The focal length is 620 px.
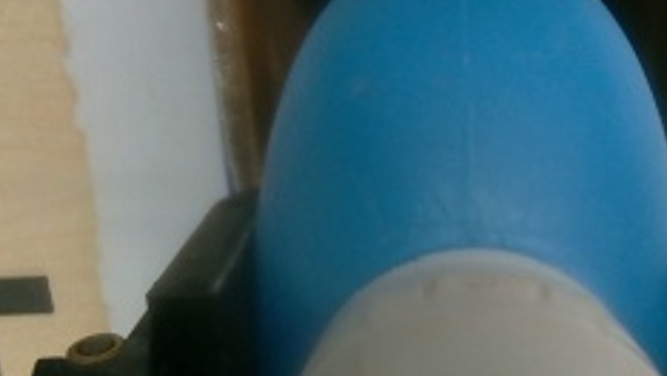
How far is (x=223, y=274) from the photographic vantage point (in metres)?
0.077

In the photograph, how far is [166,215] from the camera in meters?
0.319

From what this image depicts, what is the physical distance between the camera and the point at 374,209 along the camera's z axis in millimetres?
73

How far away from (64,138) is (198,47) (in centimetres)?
8.7

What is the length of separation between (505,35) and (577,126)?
1.5 cm

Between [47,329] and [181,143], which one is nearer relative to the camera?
[181,143]

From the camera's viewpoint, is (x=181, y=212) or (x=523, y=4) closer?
(x=523, y=4)

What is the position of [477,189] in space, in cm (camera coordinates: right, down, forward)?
(1.7, 0.0, 7.0)

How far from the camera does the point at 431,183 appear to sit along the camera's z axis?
0.233 ft

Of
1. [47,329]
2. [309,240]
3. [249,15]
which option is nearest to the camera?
[309,240]

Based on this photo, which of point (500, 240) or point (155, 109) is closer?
point (500, 240)

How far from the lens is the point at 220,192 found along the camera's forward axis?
1.019 feet

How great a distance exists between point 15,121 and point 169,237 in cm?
9.7

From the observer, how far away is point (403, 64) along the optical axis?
0.256ft

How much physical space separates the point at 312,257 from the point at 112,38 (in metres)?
0.264

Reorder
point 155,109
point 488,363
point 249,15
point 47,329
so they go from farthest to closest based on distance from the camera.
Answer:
1. point 47,329
2. point 155,109
3. point 249,15
4. point 488,363

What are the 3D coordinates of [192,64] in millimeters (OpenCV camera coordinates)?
(-66, -58, 302)

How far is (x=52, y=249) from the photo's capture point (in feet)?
1.114

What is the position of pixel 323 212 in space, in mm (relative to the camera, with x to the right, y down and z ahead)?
(-1, 3, 76)

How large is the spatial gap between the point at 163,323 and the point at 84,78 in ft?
0.880

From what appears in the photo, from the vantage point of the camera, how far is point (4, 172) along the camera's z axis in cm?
33.4

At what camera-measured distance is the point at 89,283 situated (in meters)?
0.340

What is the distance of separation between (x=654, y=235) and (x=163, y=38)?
0.268m
